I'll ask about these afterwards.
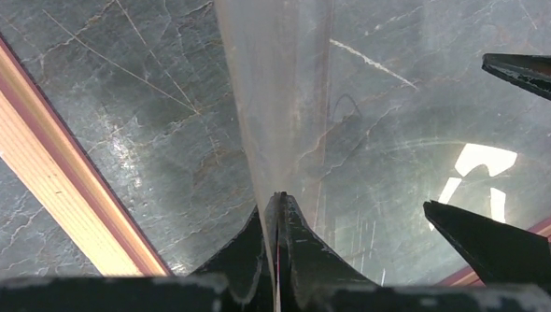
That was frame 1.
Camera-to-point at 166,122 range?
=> Estimated at 19.3 centimeters.
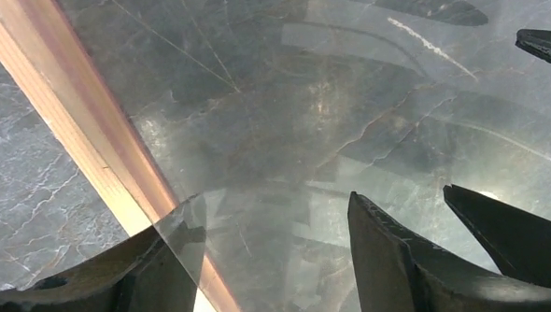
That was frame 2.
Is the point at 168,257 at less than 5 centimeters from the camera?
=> No
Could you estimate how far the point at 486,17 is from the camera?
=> Somewhere near 19.4 centimeters.
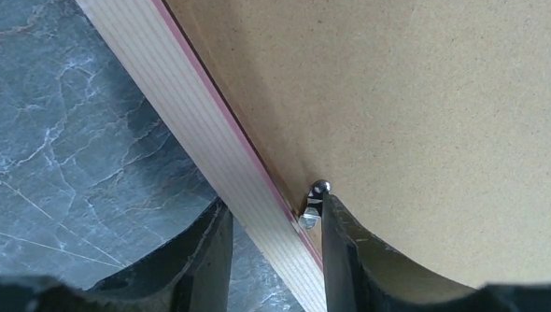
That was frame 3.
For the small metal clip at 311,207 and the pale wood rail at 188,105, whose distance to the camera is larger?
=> The small metal clip, it's more distant.
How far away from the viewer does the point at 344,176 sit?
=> The camera is 15.8 centimeters from the point at 344,176.
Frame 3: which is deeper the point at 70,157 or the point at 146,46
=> That would be the point at 70,157.
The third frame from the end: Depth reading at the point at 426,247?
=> Estimated at 30.6 centimeters.
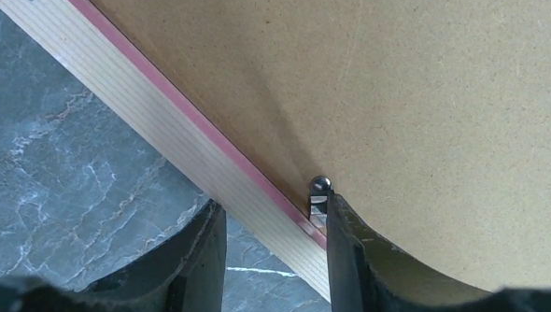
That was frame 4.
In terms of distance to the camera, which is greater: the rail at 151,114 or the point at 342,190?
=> The point at 342,190, I'd say.
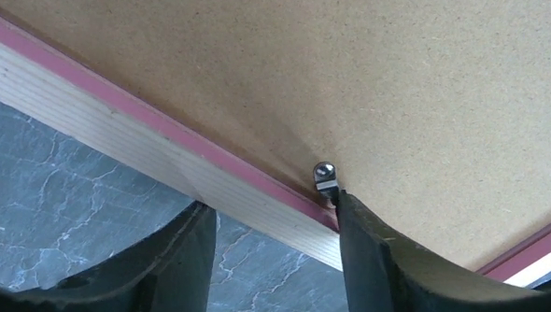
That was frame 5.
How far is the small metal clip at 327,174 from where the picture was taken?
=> I'd say 14.5 centimeters.
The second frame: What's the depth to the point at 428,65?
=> Around 19.8 centimeters.
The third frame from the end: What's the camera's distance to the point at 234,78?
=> Maybe 12.8 centimeters.
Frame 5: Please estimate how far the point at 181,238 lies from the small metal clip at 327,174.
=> I'd say 6.2 centimeters.
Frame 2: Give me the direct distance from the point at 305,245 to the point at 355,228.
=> That's roughly 10.9 centimeters.
